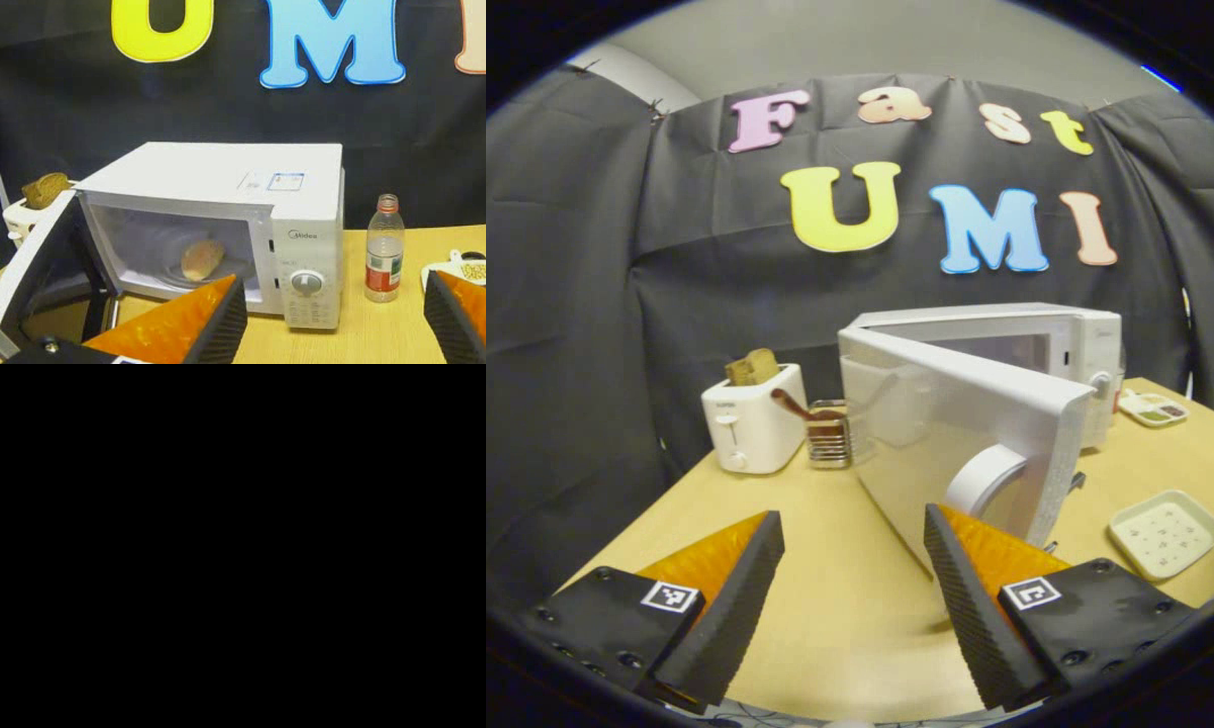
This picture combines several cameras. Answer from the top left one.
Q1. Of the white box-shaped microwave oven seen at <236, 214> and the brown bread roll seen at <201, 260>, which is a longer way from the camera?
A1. the brown bread roll

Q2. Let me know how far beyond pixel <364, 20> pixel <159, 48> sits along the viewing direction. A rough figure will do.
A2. 5 inches

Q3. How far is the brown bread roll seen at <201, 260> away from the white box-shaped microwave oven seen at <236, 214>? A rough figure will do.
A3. 7 inches

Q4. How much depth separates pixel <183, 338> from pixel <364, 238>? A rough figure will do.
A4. 26 inches

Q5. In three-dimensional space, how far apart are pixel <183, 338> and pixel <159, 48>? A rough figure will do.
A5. 35 inches

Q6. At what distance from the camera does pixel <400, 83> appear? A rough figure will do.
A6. 30 inches

